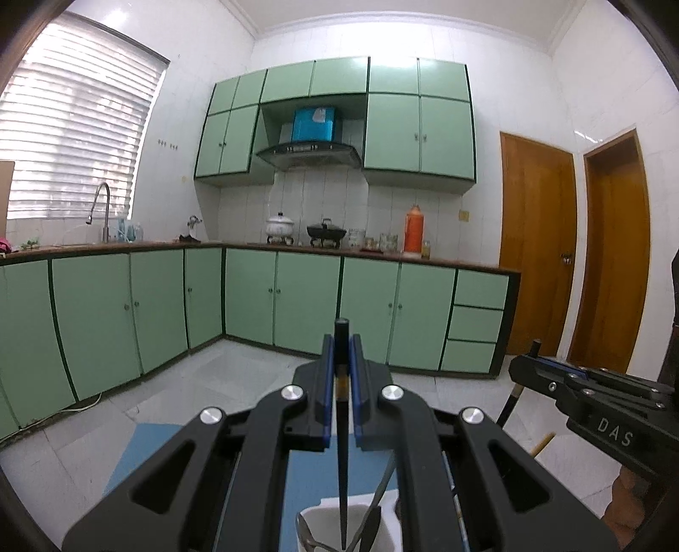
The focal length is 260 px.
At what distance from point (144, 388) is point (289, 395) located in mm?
1543

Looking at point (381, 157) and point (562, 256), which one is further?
point (562, 256)

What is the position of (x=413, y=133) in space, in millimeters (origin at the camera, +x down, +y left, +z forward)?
(-989, -485, 1530)

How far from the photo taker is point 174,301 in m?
1.372

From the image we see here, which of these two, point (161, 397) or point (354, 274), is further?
point (354, 274)

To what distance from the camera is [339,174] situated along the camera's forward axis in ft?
6.959

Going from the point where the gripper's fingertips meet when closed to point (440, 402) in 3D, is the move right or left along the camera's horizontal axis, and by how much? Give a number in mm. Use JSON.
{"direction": "right", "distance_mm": 566}

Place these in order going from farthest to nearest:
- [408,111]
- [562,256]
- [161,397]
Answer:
1. [562,256]
2. [408,111]
3. [161,397]

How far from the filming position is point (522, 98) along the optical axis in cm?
162.2

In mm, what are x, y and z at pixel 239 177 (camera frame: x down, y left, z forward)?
(-873, 870, 1984)

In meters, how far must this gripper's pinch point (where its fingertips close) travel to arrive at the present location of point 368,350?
1.623

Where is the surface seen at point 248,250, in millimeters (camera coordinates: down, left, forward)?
(-215, 673, 1796)

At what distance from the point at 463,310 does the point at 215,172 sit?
2.177 meters

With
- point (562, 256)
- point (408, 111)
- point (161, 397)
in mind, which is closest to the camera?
point (161, 397)

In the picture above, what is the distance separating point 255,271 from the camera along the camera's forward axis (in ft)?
5.916

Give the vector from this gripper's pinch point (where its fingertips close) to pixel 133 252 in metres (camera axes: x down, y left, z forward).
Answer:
(-0.179, 1.070, 0.893)

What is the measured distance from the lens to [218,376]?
1.385 metres

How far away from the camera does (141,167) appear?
138.5 centimetres

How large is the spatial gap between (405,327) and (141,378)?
1673mm

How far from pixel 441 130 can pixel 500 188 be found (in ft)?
2.581

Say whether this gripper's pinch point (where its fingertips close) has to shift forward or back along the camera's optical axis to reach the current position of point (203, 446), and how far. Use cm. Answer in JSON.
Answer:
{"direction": "back", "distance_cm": 7.3}

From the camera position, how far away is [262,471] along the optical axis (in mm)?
51

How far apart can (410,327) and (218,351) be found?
1.358m

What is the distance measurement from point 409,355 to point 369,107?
1735mm

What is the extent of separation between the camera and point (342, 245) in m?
1.939

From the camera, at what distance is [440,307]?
5.051ft

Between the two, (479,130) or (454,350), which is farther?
(479,130)
